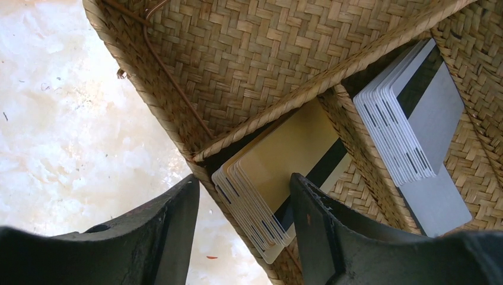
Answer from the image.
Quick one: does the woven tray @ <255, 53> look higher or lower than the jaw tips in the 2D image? higher
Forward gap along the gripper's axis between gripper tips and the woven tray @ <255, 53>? 8.3 centimeters
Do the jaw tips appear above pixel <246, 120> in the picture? no
